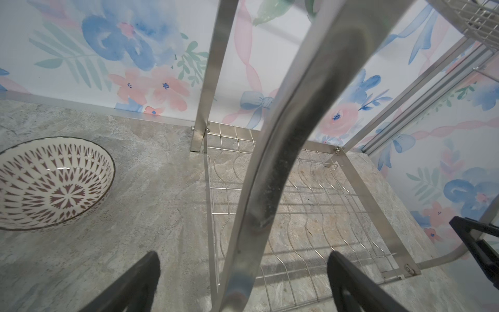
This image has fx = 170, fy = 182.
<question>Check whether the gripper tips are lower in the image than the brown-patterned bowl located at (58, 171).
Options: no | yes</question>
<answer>yes</answer>
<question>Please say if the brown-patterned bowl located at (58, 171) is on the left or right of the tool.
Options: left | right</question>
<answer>left</answer>
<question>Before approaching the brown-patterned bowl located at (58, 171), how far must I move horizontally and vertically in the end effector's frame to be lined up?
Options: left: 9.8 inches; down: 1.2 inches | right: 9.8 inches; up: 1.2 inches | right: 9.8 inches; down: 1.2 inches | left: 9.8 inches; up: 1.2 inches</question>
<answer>left: 9.8 inches; down: 1.2 inches</answer>
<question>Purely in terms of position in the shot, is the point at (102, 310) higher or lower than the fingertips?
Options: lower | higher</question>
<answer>lower</answer>
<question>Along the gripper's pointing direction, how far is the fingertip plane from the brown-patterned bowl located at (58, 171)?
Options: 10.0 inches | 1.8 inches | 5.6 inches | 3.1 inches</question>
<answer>5.6 inches</answer>
